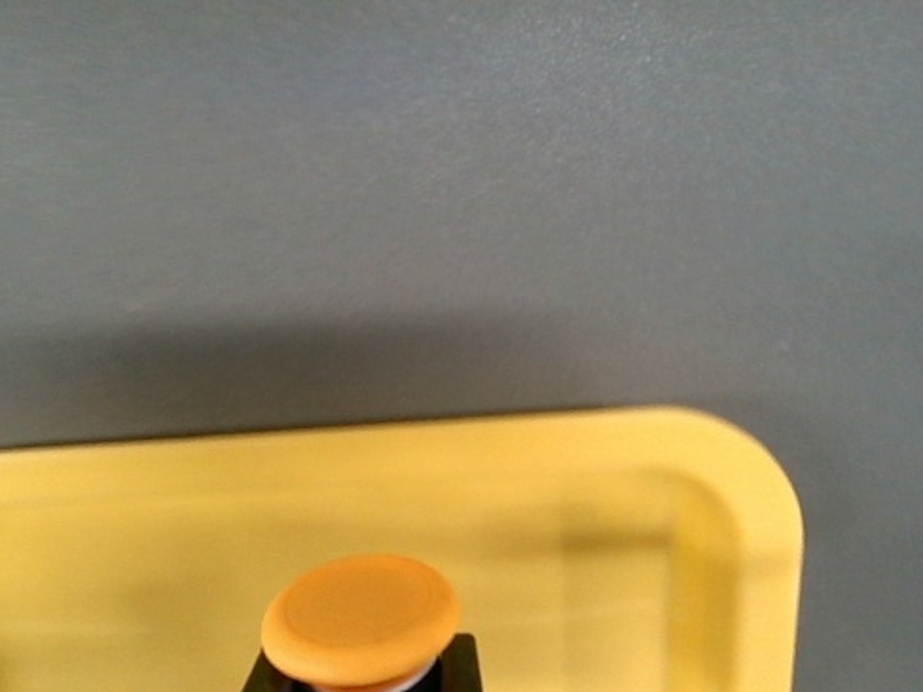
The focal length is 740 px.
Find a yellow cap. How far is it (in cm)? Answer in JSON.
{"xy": [357, 624], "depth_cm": 13.6}
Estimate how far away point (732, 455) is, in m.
0.171
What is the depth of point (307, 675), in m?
0.131
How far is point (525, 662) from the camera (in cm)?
22.2
